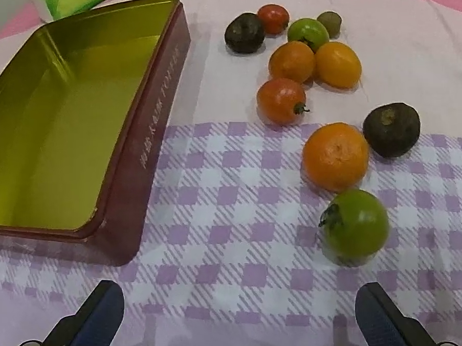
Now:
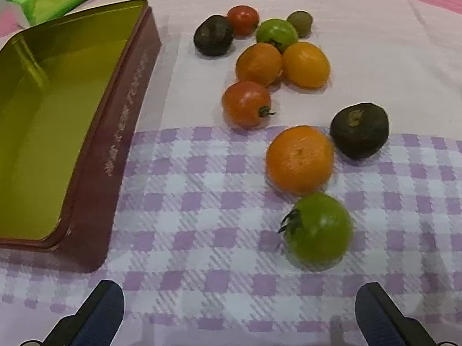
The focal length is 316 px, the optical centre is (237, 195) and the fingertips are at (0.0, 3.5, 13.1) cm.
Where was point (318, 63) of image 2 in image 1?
[350, 63]
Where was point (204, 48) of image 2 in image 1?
[236, 45]
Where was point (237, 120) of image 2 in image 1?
[272, 117]
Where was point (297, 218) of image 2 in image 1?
[336, 213]
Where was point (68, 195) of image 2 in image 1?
[104, 186]
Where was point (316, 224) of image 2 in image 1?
[355, 220]
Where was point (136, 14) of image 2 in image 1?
[167, 9]
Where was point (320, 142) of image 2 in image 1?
[357, 139]
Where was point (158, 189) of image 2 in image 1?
[193, 183]
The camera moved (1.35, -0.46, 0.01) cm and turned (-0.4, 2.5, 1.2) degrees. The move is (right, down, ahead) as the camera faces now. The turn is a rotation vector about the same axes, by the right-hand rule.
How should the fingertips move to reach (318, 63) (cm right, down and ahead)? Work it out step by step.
Same point in image 1: (350, 63)
Lens distortion: too large to triangulate
Estimated depth ≈ 21.1 cm
Right of the camera ≈ 5.9 cm
Down from the camera ≈ -9.6 cm
Offset = (right, down, depth) - fingertips = (5.9, -9.6, 21.1) - (0.0, 3.5, 13.1) = (5.9, -13.1, 8.0) cm
Between the fingers? no
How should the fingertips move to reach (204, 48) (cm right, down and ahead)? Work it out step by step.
Same point in image 1: (236, 45)
Lens distortion: too large to triangulate
Estimated depth ≈ 24.6 cm
Right of the camera ≈ -2.8 cm
Down from the camera ≈ -12.4 cm
Offset = (right, down, depth) - fingertips = (-2.8, -12.4, 24.6) - (0.0, 3.5, 13.1) = (-2.8, -15.9, 11.5) cm
Between the fingers? no
